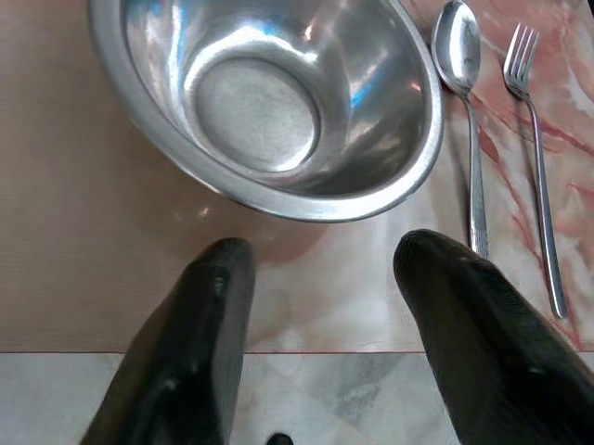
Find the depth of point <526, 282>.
Roughly 20.4 cm.
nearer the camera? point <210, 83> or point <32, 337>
Point <32, 337>.
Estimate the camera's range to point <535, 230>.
Roughly 22.1 cm.
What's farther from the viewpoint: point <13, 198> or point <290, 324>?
Point <290, 324>.
